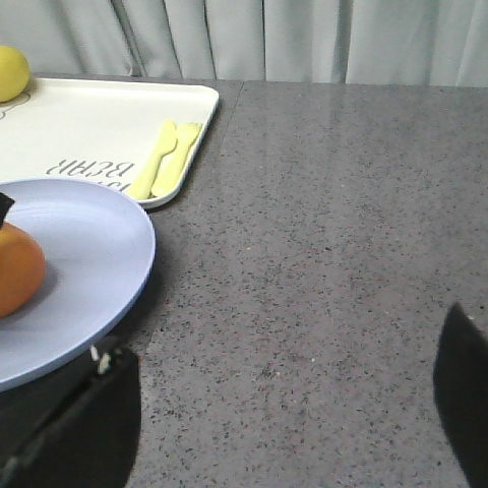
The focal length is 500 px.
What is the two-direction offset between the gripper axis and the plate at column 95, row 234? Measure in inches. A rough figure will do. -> Left 6 in and down 3 in.
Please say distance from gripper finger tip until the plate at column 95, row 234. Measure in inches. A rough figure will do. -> Approximately 14 in.
